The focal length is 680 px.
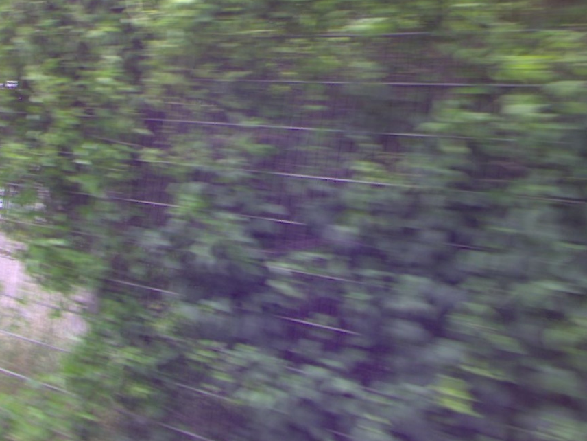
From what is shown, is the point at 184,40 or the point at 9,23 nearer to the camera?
the point at 184,40

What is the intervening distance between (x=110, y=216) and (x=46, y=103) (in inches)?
26.3

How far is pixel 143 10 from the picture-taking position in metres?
3.30

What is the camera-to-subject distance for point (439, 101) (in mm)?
2907

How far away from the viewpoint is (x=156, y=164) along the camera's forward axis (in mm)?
3223

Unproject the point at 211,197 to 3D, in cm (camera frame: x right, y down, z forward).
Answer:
(-38, -10, 307)

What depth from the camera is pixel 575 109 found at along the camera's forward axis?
2.46 m

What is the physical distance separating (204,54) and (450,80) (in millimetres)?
1104

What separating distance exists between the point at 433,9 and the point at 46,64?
188 cm

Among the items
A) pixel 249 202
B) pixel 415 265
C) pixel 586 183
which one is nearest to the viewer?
pixel 586 183

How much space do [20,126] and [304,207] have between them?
1649 millimetres

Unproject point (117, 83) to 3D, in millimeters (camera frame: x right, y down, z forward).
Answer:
(-844, -630, 3156)

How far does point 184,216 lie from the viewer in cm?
298

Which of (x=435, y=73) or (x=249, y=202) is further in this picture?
(x=249, y=202)

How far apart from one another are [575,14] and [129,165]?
2.04 meters

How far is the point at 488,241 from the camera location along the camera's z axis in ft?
8.67

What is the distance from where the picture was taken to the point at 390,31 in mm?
2836

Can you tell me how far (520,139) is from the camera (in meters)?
2.57

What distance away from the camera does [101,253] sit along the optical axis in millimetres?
3362

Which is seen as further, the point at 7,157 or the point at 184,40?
the point at 7,157

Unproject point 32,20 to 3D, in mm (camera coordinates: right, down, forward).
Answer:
(-1364, -1006, 3391)

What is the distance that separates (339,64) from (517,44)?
74 cm

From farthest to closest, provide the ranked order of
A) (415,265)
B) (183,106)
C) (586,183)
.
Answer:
(183,106) → (415,265) → (586,183)
